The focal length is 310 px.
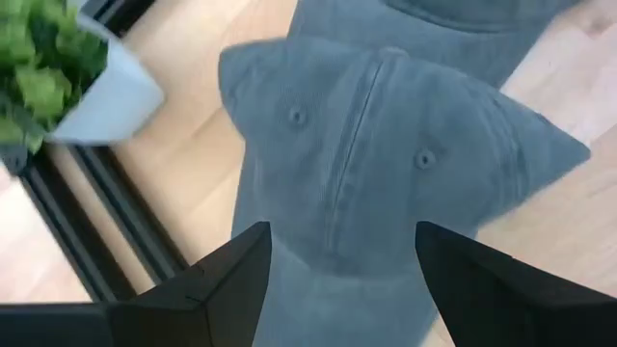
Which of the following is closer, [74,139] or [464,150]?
[464,150]

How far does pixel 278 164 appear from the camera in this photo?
16.8 centimetres

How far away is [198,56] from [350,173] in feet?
0.584

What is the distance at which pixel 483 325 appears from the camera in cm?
7.0

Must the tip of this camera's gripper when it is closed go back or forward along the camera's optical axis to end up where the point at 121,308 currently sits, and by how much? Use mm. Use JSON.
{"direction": "back", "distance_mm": 72}

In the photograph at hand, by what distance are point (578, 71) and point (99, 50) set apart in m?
0.293

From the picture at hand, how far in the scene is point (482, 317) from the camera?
7.1 cm

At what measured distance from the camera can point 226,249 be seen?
0.274 feet

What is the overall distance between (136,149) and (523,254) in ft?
0.976

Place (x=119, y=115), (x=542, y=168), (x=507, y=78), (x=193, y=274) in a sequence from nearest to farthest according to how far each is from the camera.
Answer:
(x=193, y=274), (x=542, y=168), (x=507, y=78), (x=119, y=115)

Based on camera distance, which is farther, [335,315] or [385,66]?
[335,315]

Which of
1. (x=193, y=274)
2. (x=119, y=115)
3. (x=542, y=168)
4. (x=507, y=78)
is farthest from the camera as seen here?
(x=119, y=115)

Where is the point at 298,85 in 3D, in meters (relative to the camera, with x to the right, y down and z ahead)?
(-0.006, -0.047, 0.160)

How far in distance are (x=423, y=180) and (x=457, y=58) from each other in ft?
0.298

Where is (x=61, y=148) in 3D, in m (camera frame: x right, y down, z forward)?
(-0.213, -0.024, 0.264)

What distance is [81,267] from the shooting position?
9.64 inches

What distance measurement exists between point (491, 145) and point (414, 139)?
1.30 inches

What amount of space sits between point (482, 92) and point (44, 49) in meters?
0.221

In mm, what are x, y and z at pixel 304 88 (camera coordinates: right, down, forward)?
(-4, -45, 159)

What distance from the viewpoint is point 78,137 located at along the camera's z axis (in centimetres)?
22.4

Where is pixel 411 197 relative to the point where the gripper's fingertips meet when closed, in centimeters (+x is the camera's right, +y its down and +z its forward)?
(3.8, -0.9, 4.0)

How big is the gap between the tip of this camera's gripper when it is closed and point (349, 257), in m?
0.064

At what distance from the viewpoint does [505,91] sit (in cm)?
20.0

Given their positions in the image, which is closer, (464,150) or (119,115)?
(464,150)

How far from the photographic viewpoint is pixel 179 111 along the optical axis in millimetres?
254

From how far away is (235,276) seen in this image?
72 mm

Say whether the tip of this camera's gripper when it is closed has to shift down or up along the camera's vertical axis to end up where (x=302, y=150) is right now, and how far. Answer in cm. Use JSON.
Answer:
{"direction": "up", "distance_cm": 3.2}
